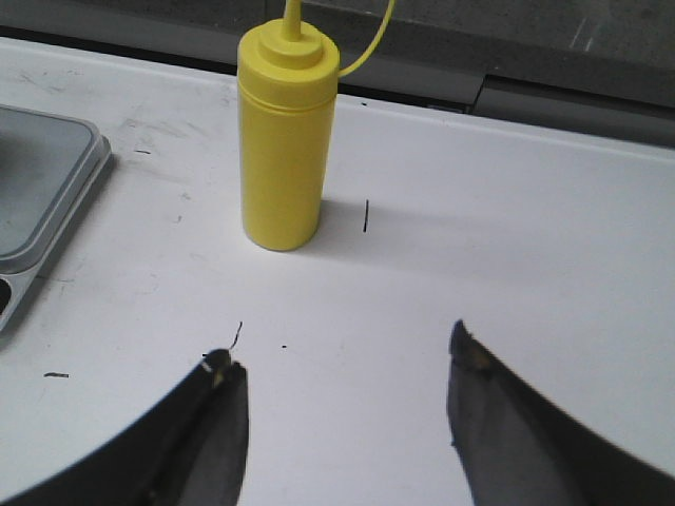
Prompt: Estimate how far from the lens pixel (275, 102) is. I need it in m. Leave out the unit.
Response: 0.301

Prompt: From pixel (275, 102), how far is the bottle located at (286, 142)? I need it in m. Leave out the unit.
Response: 0.028

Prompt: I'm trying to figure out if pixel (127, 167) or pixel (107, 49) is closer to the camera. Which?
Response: pixel (127, 167)

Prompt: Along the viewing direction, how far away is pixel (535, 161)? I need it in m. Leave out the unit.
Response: 0.530

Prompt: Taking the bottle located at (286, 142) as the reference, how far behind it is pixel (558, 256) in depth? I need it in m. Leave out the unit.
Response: 0.135

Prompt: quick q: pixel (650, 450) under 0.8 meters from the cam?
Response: Yes

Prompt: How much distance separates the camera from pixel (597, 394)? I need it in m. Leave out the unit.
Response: 0.378

